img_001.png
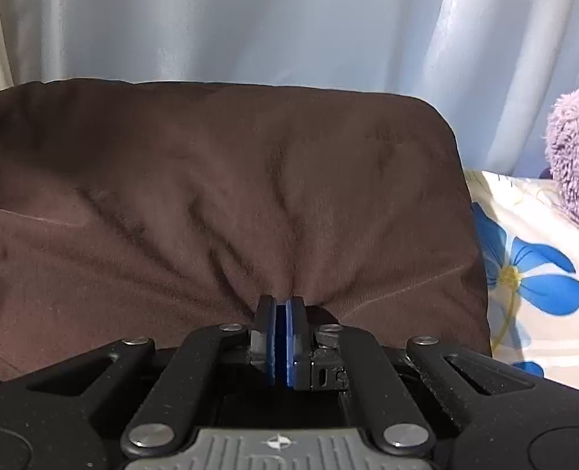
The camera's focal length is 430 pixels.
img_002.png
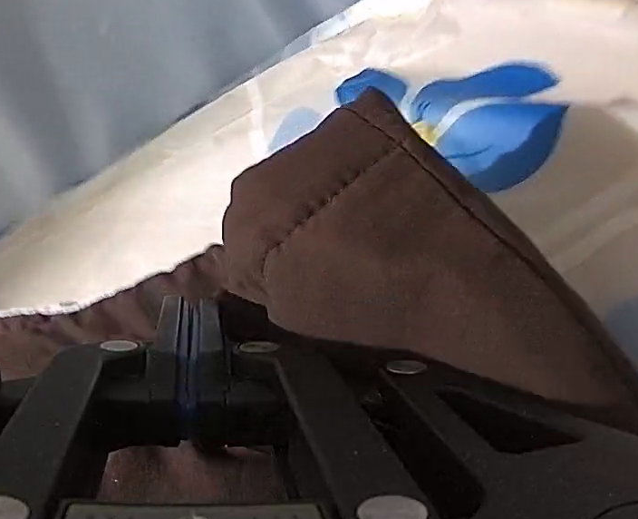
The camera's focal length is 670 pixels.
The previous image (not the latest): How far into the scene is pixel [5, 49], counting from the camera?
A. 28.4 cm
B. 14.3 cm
A
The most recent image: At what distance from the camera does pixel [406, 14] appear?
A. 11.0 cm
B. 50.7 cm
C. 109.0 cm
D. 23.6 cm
D
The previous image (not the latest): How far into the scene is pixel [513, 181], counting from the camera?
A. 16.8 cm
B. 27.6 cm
B
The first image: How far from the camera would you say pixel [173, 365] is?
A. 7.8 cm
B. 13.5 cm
A
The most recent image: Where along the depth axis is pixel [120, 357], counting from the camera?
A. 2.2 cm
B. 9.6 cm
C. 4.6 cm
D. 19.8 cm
B
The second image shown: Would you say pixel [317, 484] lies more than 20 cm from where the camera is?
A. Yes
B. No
B
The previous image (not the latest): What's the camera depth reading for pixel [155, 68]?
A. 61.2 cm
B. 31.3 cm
B
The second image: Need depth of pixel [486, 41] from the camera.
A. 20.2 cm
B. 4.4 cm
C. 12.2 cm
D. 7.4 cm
A
